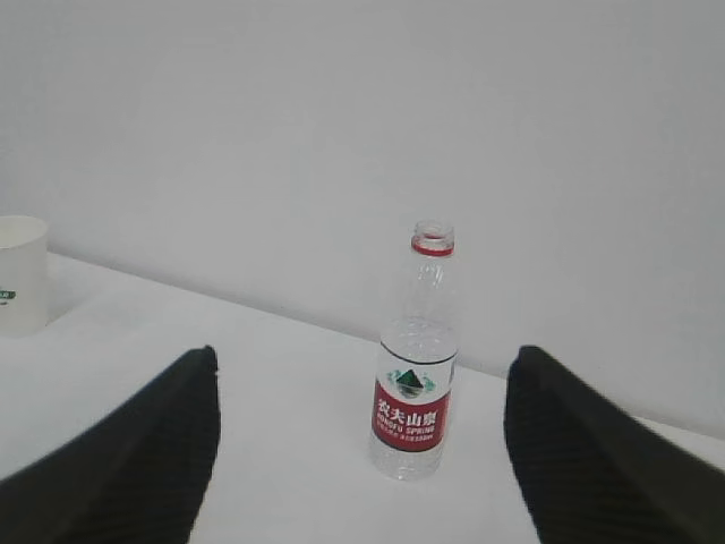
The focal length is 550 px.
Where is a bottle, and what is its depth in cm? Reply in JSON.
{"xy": [419, 346], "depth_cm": 41.9}
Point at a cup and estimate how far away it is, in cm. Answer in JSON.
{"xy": [24, 235], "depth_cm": 62.8}
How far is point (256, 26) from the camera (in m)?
0.571
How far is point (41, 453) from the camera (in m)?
0.463
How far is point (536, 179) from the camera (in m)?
0.529
